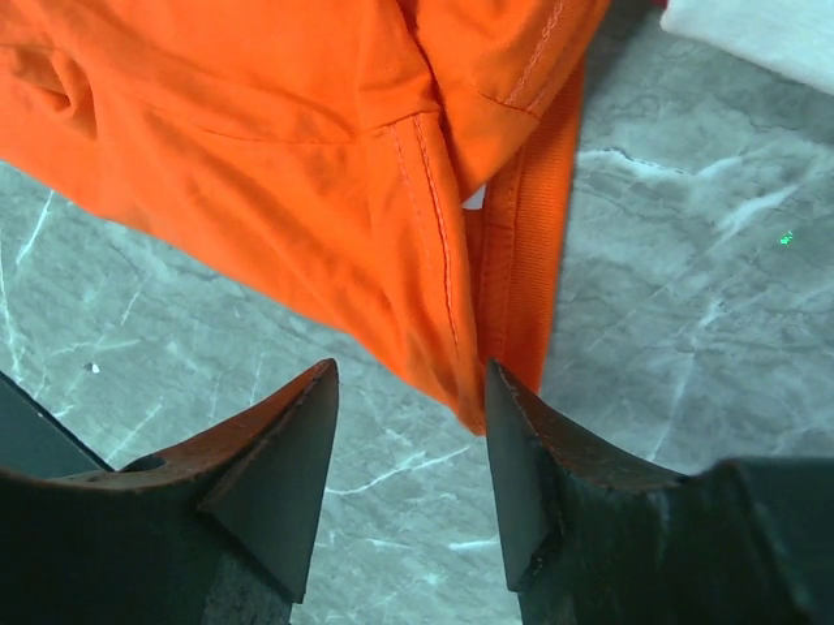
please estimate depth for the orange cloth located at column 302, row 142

The distance between the lens and the orange cloth is 180 mm.

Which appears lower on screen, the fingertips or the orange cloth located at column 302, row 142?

In the picture, the fingertips appear lower than the orange cloth located at column 302, row 142.

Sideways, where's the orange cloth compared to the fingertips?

The lateral offset of the orange cloth from the gripper fingertips is 39 mm to the left.

